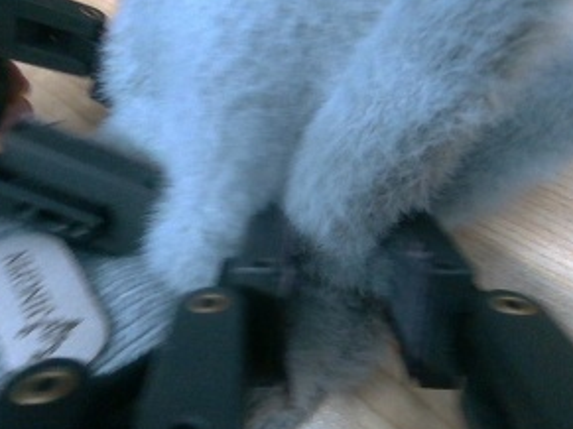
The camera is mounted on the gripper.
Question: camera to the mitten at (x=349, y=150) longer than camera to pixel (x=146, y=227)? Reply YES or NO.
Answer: NO

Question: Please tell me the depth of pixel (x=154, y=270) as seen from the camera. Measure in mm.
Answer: 114 mm

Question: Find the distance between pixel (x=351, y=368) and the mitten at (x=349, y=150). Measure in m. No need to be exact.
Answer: 0.05 m

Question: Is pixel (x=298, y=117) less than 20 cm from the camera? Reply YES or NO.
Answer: YES

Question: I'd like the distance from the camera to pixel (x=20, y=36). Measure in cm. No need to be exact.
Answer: 12 cm

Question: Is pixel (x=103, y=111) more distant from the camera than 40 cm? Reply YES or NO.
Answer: NO

